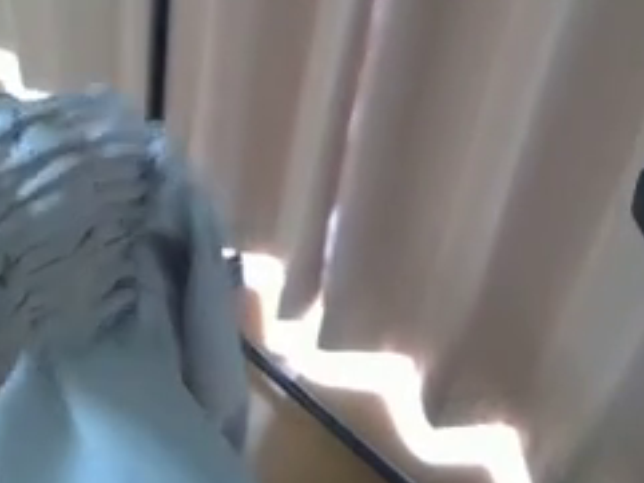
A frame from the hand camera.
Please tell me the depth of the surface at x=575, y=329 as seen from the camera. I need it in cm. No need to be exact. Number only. 96
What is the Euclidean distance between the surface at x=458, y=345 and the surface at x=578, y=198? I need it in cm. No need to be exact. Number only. 28
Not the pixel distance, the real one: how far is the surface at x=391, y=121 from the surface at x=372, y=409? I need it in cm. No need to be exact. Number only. 44
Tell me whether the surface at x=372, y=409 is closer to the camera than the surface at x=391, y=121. No.
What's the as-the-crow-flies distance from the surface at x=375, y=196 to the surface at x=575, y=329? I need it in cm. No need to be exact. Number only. 27
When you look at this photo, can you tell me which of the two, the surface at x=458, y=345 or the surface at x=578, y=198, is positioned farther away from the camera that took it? surface at x=458, y=345
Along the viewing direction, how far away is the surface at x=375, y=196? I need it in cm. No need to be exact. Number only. 105
